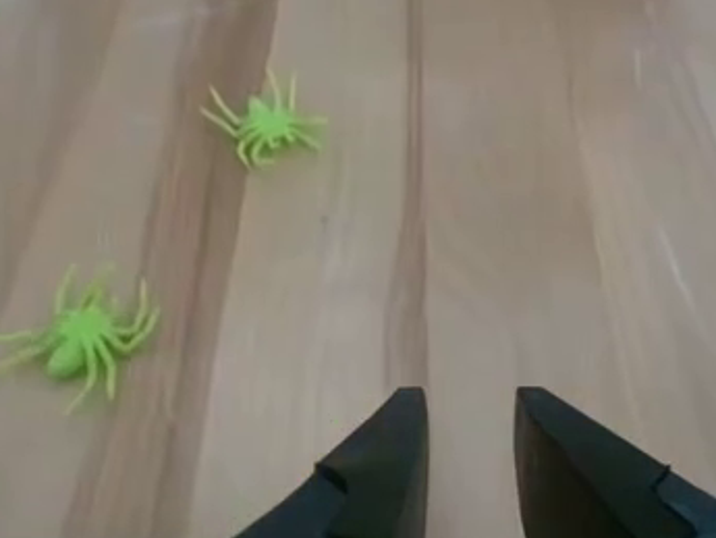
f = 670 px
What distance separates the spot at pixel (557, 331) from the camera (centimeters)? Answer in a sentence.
The distance between the lens and the spot at pixel (557, 331) is 16.2 centimeters.

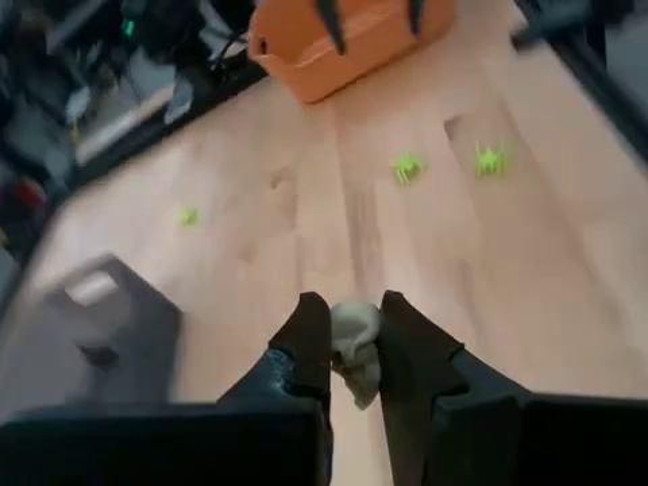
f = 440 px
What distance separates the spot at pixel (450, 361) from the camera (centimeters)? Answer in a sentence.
The distance between the lens and the spot at pixel (450, 361) is 7.1 centimeters.

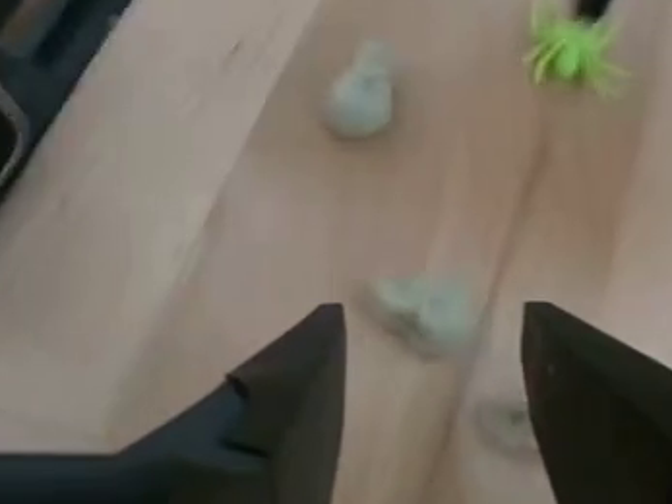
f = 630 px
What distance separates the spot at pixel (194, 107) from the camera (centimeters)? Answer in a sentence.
The distance between the lens and the spot at pixel (194, 107) is 15.7 centimeters.

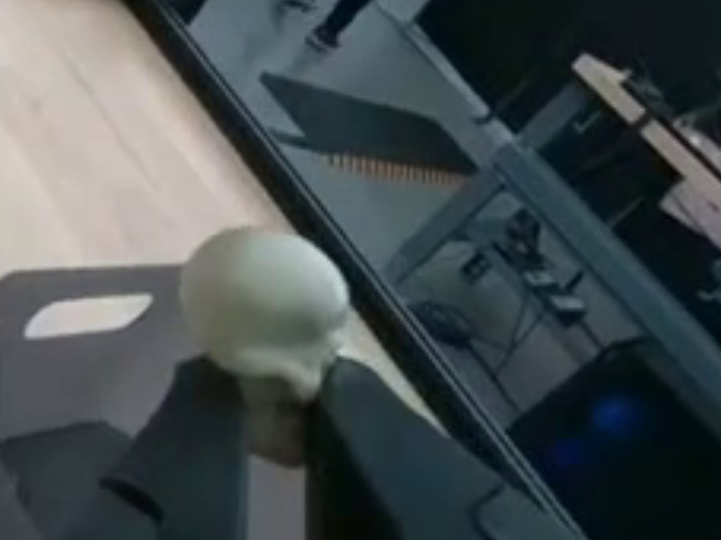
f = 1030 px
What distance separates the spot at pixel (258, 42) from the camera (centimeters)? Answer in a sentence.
The distance between the lens and the spot at pixel (258, 42) is 353.1 centimeters.

